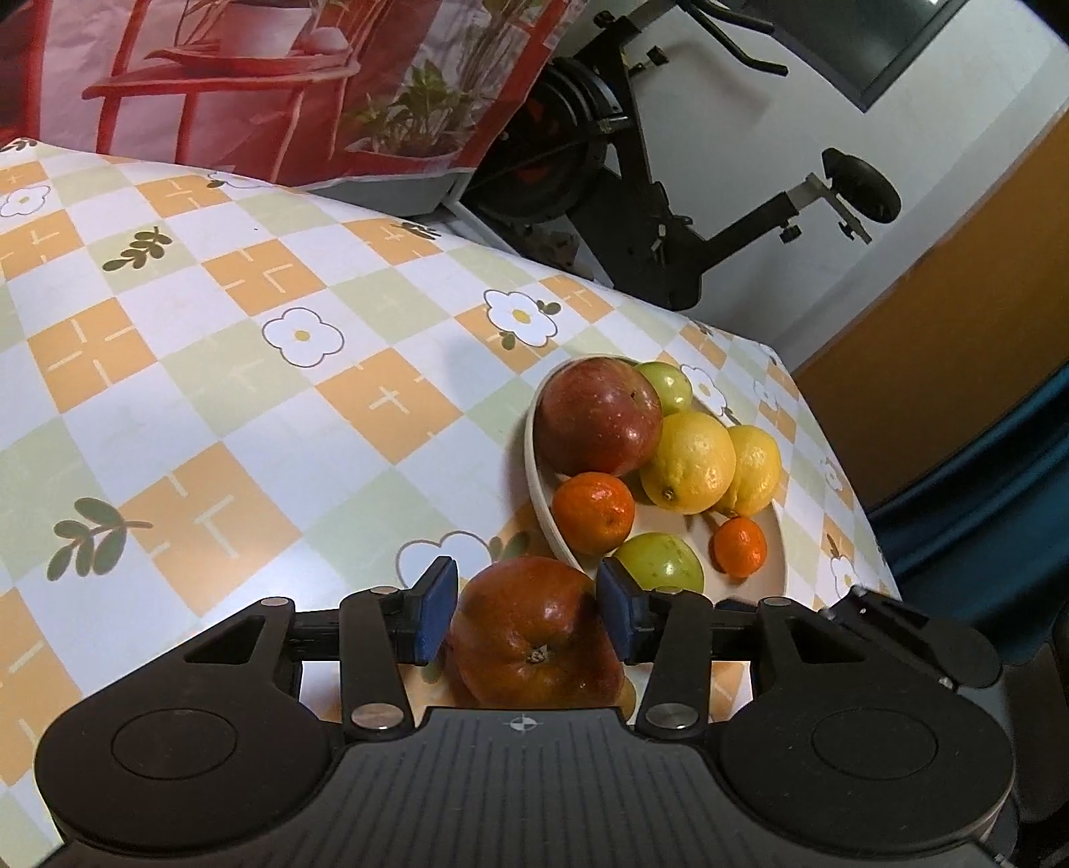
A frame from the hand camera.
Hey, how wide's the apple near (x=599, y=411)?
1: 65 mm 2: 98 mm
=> 1: 65 mm
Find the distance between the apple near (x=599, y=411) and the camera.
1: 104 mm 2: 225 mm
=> 2: 225 mm
